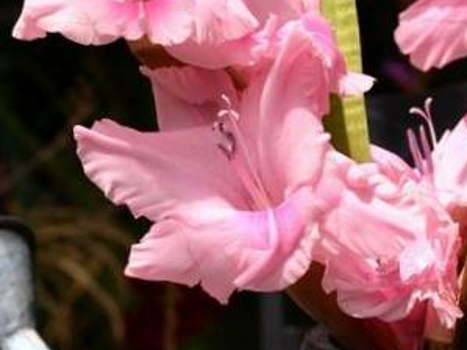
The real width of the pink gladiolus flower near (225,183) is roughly 8 centimetres.
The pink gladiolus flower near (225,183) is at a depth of 99 centimetres.
